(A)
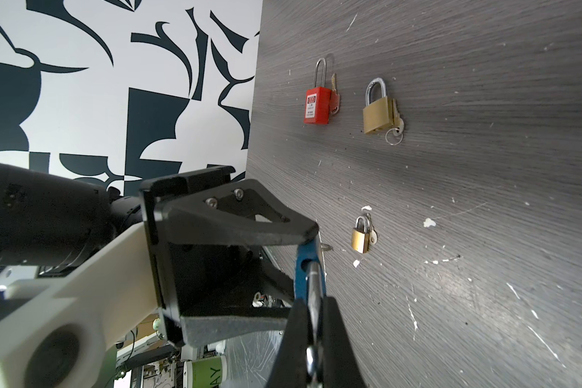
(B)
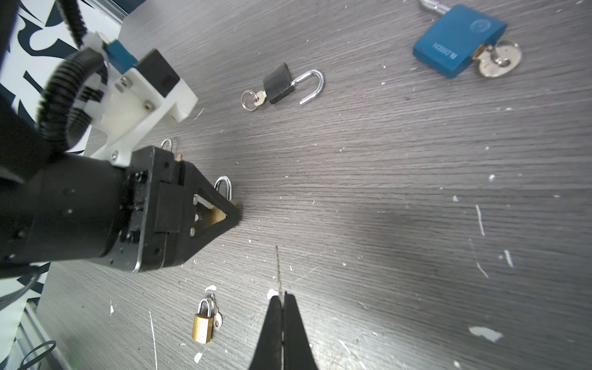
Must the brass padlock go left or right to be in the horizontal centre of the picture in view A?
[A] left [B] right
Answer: A
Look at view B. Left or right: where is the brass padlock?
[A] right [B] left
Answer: B
